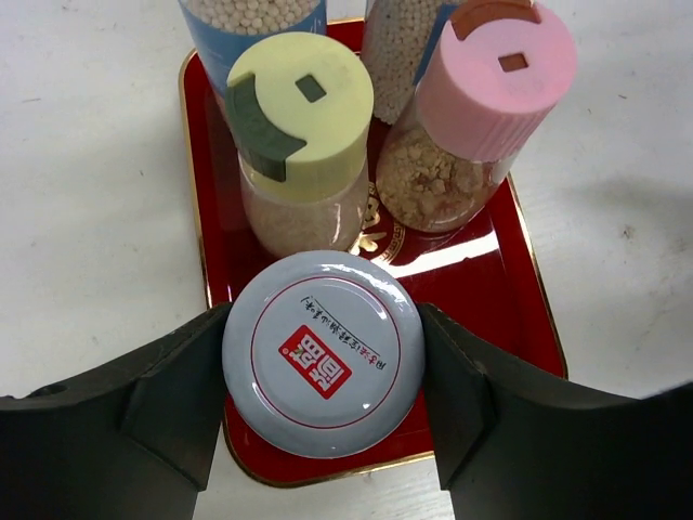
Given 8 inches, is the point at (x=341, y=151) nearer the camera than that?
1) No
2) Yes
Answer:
2) Yes
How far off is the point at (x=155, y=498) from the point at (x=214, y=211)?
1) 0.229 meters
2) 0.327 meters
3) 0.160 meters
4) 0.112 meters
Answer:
3) 0.160 meters
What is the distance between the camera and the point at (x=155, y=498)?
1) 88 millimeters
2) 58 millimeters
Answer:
1) 88 millimeters
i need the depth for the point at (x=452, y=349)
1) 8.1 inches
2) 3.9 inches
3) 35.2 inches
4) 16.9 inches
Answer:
2) 3.9 inches
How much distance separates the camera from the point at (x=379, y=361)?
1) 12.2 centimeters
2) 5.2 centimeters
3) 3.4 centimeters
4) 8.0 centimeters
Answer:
1) 12.2 centimeters
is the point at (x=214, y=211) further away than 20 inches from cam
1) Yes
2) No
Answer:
2) No
